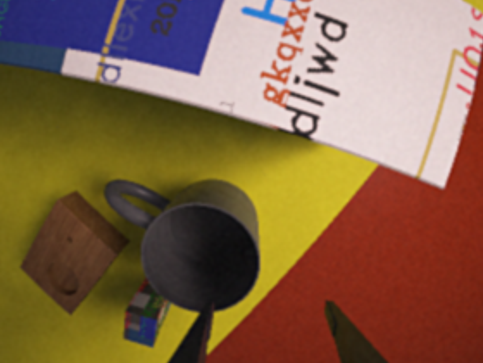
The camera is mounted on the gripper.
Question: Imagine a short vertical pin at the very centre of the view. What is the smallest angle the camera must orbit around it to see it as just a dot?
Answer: 11°.

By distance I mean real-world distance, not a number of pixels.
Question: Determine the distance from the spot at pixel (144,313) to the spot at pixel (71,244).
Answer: 80 millimeters.

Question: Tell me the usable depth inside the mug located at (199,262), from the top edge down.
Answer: 68 millimeters.

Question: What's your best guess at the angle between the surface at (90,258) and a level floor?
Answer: 0°.

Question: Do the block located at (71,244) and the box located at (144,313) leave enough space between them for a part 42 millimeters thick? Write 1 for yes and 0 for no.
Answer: 0

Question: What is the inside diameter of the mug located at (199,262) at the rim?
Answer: 68 millimeters.

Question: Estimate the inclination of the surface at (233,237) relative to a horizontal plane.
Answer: 0°.

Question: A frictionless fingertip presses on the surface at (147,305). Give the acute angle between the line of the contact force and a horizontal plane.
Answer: 0°.

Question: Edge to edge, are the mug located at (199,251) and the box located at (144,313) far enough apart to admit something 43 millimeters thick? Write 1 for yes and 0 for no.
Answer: 0

